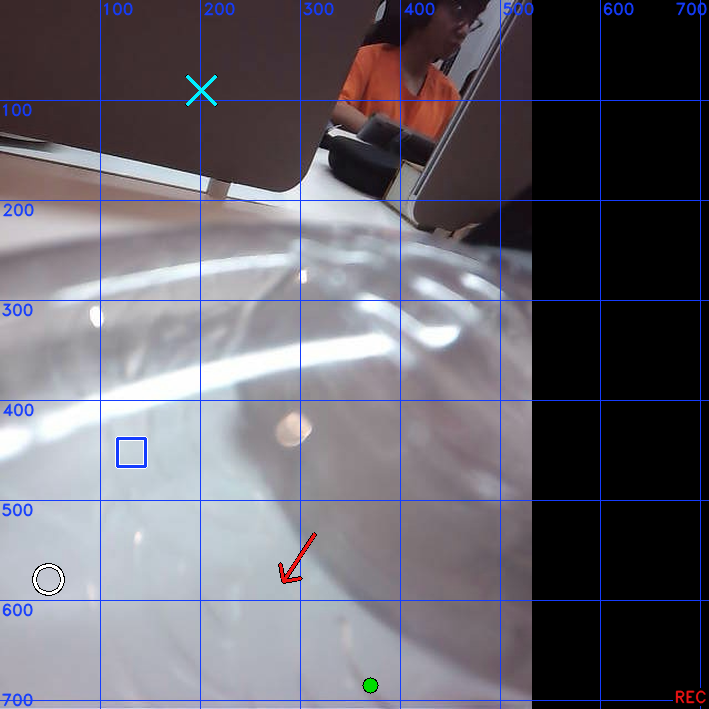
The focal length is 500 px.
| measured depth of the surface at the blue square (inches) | 8.9 |
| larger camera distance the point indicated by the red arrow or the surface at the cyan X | surface at the cyan X |
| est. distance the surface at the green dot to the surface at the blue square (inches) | 5.1 |
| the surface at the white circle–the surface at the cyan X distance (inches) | 17.1 |
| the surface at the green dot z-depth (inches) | 6.9 |
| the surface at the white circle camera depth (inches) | 6.7 |
